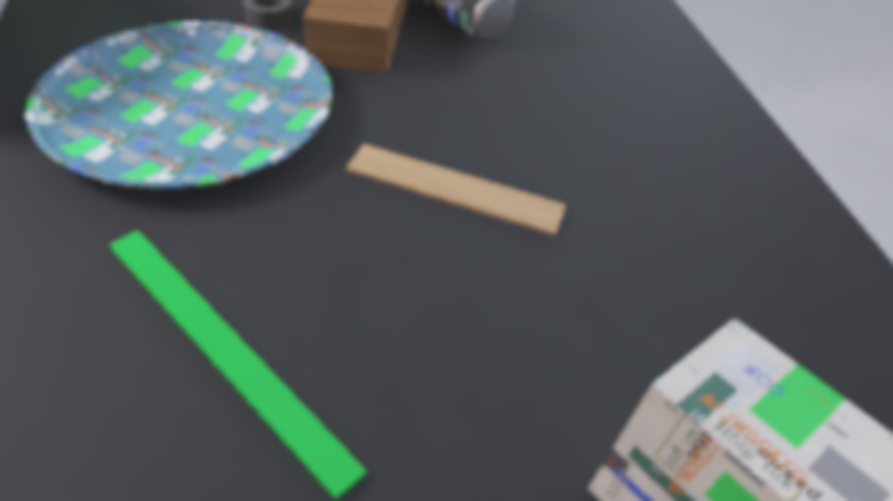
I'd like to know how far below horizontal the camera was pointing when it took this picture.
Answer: 45°
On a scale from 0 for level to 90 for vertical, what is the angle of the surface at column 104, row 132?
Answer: 0°
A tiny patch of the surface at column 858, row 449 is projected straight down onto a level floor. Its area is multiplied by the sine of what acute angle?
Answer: 90°
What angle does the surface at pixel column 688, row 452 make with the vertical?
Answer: 0°
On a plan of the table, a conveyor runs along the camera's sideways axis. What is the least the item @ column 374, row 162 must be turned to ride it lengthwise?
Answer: 19°
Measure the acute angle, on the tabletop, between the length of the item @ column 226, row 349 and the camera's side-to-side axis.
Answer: 43°
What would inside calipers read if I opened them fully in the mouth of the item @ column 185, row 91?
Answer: 22.6 centimeters
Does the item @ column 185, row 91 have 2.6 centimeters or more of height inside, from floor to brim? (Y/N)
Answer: N
